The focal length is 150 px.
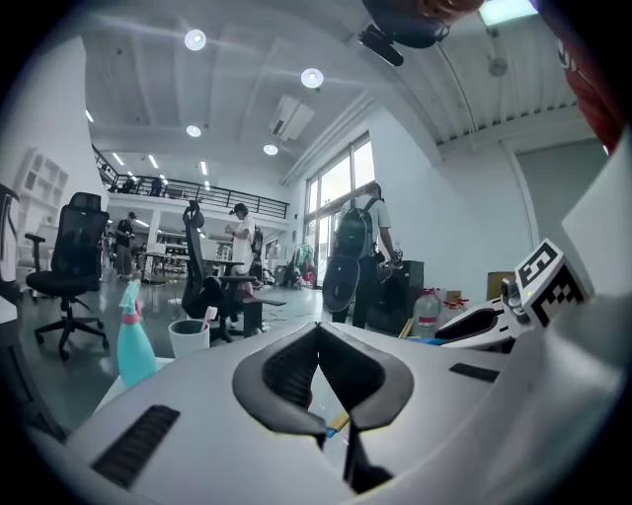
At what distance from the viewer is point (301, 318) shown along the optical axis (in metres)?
2.11

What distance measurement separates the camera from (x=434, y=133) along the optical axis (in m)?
1.62

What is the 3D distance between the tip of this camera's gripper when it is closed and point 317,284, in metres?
5.17

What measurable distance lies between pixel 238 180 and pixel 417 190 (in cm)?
673.0

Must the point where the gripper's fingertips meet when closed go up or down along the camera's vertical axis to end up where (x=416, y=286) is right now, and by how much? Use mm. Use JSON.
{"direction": "down", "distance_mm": 414}

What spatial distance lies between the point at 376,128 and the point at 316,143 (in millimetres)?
2337

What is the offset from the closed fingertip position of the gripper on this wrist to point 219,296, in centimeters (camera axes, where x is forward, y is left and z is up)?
(90.2, 75.5, -30.6)

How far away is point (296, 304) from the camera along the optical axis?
292.9 centimetres

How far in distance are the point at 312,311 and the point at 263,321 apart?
925 mm

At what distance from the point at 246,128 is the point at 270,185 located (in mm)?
2738

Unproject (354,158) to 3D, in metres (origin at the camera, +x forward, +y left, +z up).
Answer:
(4.258, -1.171, 2.907)

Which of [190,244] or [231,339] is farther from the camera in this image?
[231,339]

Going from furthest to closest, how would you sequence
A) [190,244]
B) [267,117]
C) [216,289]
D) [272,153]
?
[272,153]
[267,117]
[216,289]
[190,244]

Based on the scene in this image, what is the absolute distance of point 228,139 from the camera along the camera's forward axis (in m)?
5.33

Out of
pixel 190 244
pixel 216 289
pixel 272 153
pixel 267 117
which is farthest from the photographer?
pixel 272 153

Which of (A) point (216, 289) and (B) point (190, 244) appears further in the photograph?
(A) point (216, 289)

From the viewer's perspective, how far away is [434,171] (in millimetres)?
2018

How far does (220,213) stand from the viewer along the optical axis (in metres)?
5.37

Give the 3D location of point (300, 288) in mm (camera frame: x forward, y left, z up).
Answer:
(5014, 555, -1323)

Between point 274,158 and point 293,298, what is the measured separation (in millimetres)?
6607

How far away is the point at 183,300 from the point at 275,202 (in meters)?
6.63

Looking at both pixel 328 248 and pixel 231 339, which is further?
pixel 328 248

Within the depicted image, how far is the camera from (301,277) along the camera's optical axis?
5.06 meters

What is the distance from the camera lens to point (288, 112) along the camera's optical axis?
12.540 ft

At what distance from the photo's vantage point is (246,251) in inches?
86.42

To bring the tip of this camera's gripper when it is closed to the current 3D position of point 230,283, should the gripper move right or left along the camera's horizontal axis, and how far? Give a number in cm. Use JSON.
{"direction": "left", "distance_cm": 60.4}

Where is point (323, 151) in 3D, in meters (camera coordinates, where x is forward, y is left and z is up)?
(4.994, -0.238, 3.666)
